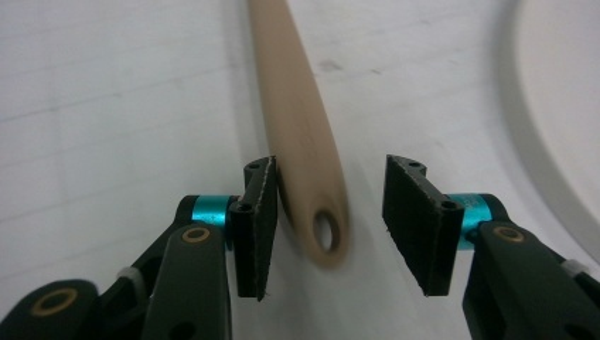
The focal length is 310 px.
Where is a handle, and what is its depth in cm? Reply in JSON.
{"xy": [304, 142], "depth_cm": 10.1}
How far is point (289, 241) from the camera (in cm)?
10.0
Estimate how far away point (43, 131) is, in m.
0.117
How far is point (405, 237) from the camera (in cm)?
8.0
